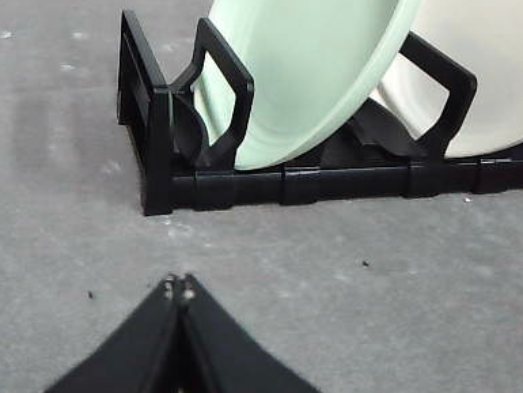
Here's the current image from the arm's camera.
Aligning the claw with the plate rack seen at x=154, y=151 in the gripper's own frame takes 14 mm left and 37 mm down.
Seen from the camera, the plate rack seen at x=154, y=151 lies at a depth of 335 mm.
